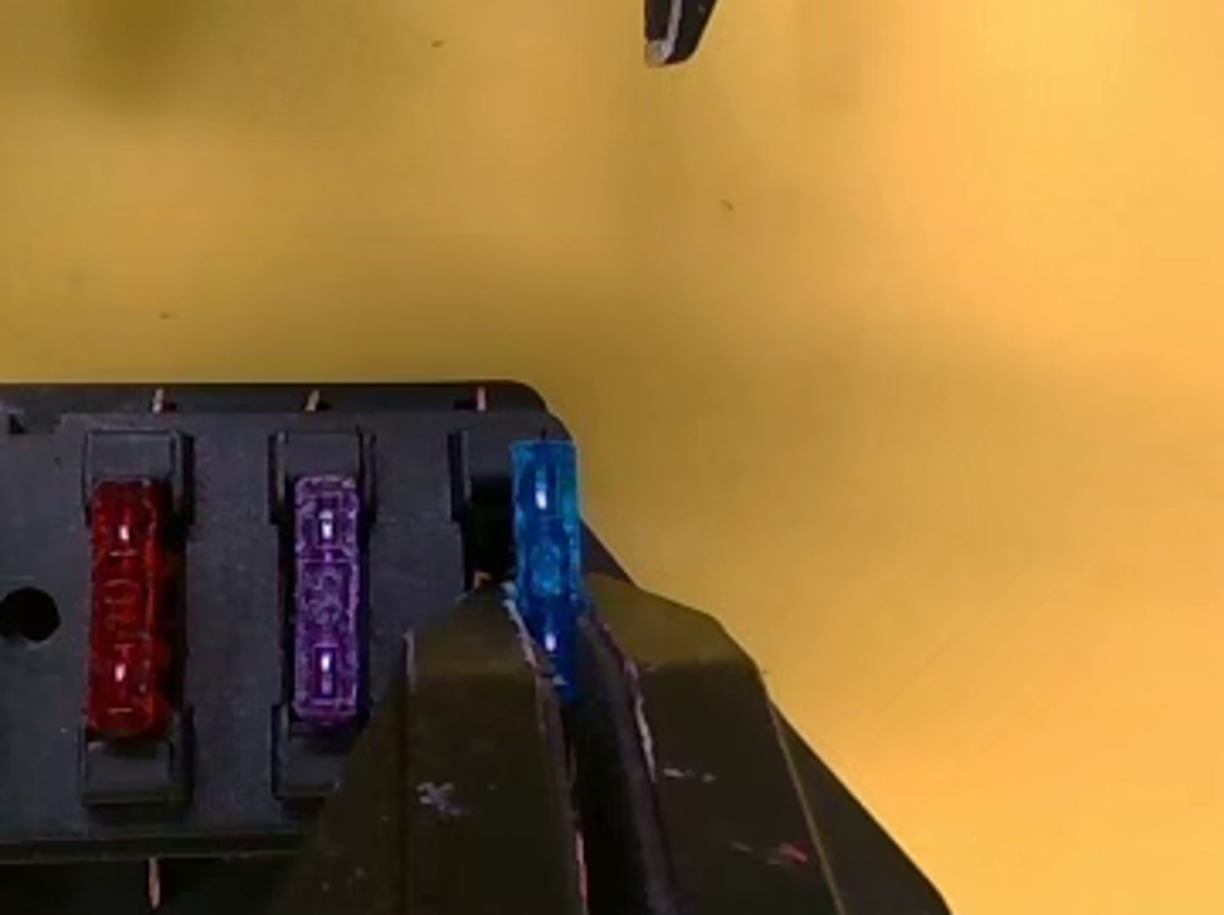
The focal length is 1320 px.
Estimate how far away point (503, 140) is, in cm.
14.8
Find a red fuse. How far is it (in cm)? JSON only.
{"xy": [130, 510], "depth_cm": 10.2}
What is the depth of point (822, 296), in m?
0.145
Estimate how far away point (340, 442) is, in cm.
10.8
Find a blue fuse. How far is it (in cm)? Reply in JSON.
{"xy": [544, 462], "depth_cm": 10.7}
